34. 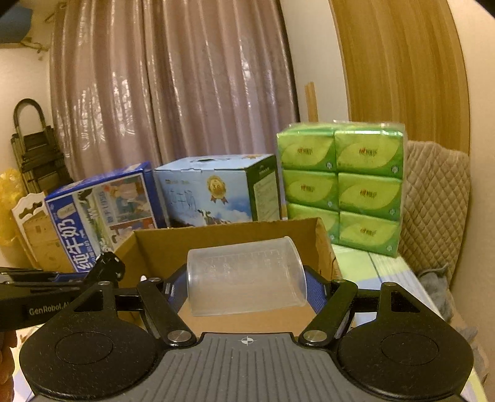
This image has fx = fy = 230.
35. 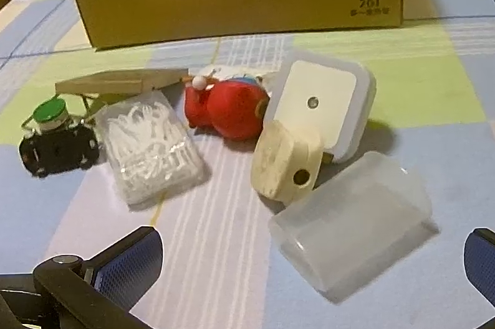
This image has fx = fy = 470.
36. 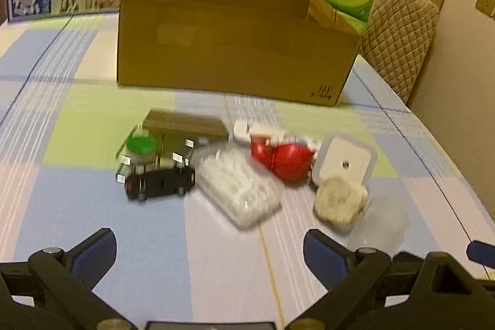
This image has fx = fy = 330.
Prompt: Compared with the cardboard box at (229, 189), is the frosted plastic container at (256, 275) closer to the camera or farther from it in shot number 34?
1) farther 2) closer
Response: 2) closer

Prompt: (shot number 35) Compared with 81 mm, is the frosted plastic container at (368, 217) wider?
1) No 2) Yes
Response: 1) No

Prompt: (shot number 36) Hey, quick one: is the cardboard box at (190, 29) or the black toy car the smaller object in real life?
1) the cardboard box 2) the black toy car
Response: 2) the black toy car

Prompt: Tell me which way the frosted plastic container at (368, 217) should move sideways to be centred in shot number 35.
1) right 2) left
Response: 2) left

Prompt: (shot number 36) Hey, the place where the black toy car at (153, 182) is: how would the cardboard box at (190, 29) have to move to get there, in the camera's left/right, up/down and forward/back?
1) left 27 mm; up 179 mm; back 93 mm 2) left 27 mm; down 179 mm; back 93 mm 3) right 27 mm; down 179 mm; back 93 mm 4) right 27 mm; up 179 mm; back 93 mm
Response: 2) left 27 mm; down 179 mm; back 93 mm

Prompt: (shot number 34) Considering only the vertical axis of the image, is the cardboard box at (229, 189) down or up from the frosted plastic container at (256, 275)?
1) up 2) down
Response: 1) up

